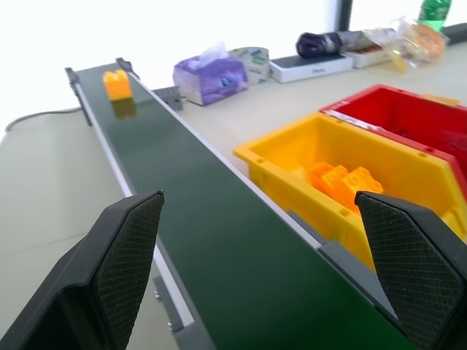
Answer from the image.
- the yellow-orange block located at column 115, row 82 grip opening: 0.03 meters
